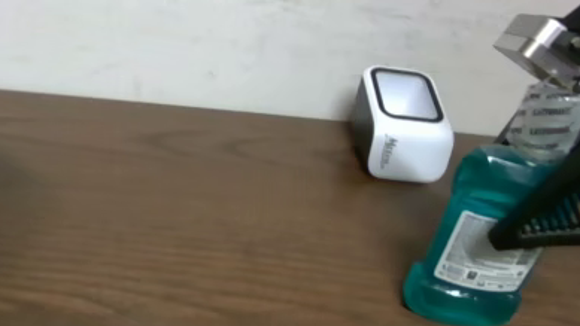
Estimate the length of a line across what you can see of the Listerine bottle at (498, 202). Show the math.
True span ≈ 17.0 cm
Edge pixels: (449, 323), (548, 84)
Span in pixels = √((548 - 449)² + (323 - 84)²) = 259 px
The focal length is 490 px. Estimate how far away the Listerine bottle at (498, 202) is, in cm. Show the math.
Distance from the camera = focal length × true span / span in pixels = 490 × 17.0 / 259 = 32.2 cm
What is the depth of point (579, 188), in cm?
26.8
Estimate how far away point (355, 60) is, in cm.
59.1
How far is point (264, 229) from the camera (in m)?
0.418
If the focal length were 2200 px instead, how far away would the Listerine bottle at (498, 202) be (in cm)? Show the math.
Distance from the camera = focal length × true span / span in pixels = 2200 × 17.0 / 259 = 144.4 cm
